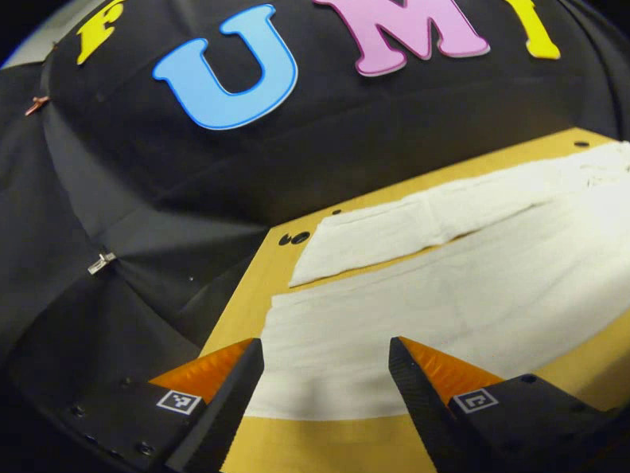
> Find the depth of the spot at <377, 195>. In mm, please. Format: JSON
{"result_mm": 660}
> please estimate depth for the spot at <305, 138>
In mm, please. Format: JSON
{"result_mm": 548}
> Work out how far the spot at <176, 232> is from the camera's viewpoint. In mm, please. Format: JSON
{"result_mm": 713}
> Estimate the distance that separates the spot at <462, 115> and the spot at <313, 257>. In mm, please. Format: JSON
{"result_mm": 520}
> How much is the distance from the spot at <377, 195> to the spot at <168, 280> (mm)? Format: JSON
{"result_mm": 709}
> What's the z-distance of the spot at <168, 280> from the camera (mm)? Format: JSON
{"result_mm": 718}
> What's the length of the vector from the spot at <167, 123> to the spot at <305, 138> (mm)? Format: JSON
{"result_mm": 360}
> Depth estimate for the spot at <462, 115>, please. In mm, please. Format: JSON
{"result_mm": 470}
